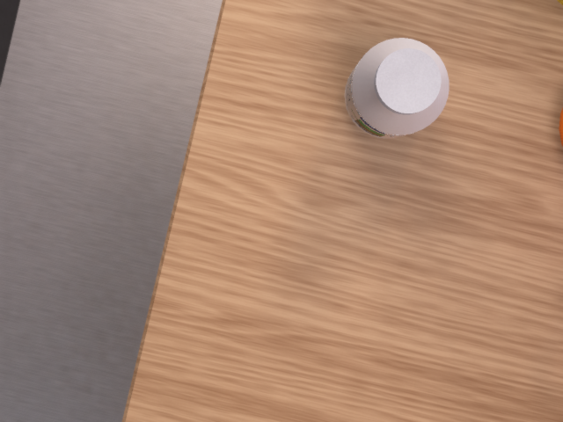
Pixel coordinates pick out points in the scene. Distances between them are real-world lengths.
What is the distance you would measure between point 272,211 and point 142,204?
0.62m

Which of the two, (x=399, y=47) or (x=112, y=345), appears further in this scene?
(x=112, y=345)

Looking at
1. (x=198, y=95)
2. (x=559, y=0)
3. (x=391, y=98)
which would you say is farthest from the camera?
(x=198, y=95)

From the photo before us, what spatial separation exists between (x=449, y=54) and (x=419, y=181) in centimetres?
7.3

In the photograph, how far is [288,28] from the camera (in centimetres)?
69.8

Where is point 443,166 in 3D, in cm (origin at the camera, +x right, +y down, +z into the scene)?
(9.0, -2.5, 70.0)

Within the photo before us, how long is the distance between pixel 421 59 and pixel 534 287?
18.3 centimetres

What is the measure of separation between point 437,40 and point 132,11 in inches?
25.76

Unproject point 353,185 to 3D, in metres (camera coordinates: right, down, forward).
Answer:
(0.040, -0.014, 0.701)

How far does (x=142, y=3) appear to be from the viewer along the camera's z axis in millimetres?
1296

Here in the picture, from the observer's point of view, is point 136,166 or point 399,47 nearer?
point 399,47

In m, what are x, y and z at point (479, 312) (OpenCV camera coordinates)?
(0.111, 0.057, 0.703)

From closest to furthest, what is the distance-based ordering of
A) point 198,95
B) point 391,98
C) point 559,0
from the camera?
1. point 391,98
2. point 559,0
3. point 198,95

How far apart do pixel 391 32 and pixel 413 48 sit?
0.10 meters

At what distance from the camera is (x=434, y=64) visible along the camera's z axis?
1.902 ft

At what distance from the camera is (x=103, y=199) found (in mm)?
1303

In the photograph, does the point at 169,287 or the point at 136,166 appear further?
the point at 136,166

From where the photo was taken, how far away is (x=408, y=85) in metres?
0.58

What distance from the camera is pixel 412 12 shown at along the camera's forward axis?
698 millimetres

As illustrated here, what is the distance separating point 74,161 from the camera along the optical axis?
1.30 meters

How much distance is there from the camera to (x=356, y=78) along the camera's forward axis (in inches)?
24.15

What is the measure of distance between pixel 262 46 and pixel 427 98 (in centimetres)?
14.7

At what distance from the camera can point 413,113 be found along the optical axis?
598 mm
